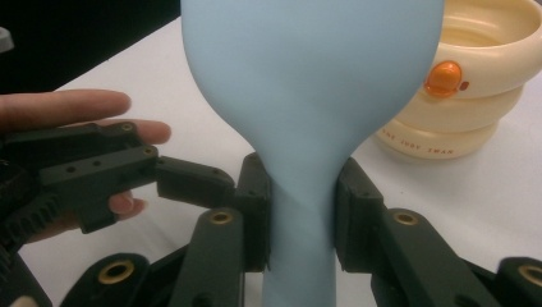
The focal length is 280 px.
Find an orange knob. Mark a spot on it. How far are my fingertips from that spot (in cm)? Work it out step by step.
Where the fingertips would meet: pixel (292, 174), depth ≈ 11.2 cm
Orange knob: pixel (442, 81), depth ≈ 16.0 cm
Ahead = object depth − fingertip depth = 16.0 − 11.2 = 4.8 cm
Right of the fingertips ≈ 9.2 cm
Down from the fingertips ≈ -5.1 cm
Distance = √(ahead² + right² + down²) = √(4.8² + 9.2² + (-5.1)²) = 11.6 cm
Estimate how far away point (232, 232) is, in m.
0.065
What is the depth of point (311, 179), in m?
0.083
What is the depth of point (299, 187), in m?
0.084
